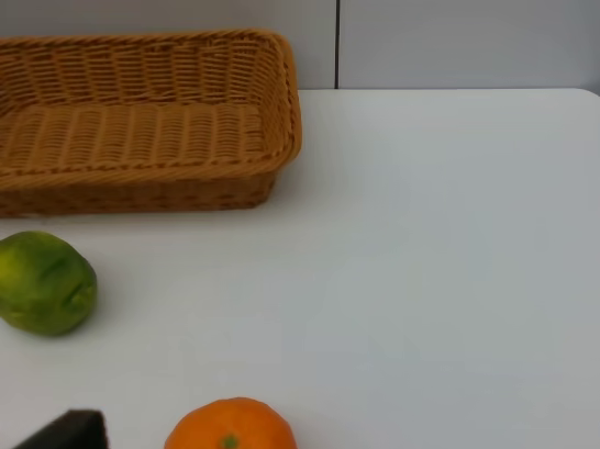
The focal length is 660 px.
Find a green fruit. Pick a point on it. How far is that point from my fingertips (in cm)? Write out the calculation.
Where the fingertips would meet: at (375, 438), depth ≈ 12.0 cm
Green fruit: at (47, 280), depth ≈ 41.2 cm
Ahead = object depth - fingertip depth = 41.2 - 12.0 = 29.2 cm
Right of the fingertips ≈ -19.1 cm
Down from the fingertips ≈ -2.3 cm
Distance = √(ahead² + right² + down²) = √(29.2² + (-19.1)² + (-2.3)²) = 35.0 cm
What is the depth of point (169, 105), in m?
0.601
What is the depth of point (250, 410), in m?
0.361
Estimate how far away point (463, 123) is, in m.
0.617
